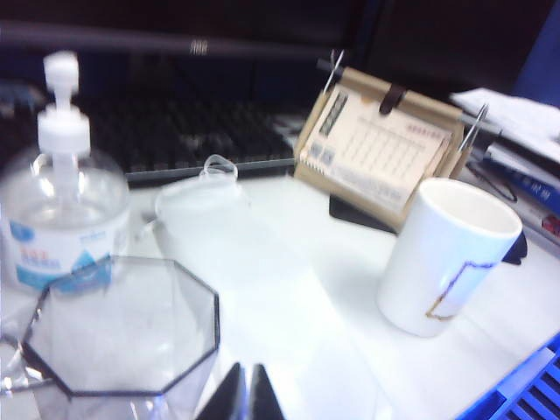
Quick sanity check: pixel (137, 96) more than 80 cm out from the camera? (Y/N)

N

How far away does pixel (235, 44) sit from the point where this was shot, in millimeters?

511

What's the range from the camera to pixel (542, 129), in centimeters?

64.3

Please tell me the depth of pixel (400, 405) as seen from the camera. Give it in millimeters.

290

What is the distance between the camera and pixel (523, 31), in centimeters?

71.9

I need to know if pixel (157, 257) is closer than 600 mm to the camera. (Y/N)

Y

